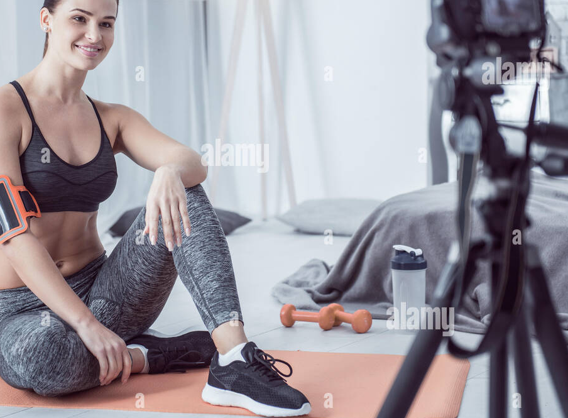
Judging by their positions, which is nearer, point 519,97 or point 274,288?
point 274,288

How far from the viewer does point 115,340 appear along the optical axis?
5.07 ft

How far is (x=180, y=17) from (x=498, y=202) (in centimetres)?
325

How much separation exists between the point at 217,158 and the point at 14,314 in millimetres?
2434

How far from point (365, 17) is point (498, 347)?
325 cm

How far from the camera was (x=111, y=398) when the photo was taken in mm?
1656

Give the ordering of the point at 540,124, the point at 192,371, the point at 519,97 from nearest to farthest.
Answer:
1. the point at 540,124
2. the point at 192,371
3. the point at 519,97

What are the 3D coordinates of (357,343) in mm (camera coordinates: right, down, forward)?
(175, 323, 2049)

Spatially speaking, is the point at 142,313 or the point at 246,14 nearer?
the point at 142,313

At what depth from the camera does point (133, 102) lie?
360 centimetres

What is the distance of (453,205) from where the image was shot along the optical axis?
2.28 metres

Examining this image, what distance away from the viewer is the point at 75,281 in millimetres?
1759

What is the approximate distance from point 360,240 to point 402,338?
382mm

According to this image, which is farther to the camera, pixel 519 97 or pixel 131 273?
pixel 519 97

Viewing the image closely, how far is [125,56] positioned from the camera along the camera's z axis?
11.6ft

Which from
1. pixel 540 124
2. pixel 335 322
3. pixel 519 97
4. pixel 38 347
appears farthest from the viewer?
pixel 519 97

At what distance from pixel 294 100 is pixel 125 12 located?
1.01 metres

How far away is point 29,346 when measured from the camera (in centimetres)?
155

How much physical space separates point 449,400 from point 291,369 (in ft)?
0.99

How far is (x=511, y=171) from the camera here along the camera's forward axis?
2.75 feet

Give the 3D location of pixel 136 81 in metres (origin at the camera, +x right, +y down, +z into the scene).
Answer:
(-0.64, -0.55, 3.61)

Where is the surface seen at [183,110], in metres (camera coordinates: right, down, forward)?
(-0.47, -0.46, 3.95)

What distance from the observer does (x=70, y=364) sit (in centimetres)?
156
